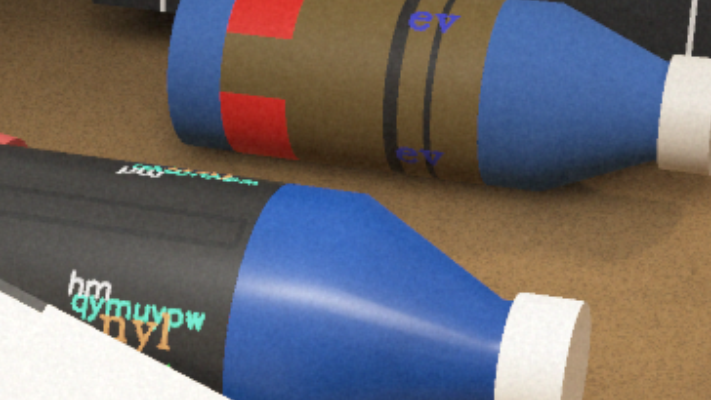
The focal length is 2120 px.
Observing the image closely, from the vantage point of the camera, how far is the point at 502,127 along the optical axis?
21.31 inches

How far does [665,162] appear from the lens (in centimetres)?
54.7

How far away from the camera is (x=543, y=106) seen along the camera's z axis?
53.8 cm

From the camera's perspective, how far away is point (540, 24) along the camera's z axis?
1.786ft

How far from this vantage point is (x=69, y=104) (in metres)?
0.619

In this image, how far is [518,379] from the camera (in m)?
0.409

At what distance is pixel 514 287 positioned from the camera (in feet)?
1.703

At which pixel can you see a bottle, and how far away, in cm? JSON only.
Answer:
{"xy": [249, 293], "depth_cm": 40.9}

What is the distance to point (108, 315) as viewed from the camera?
415 millimetres
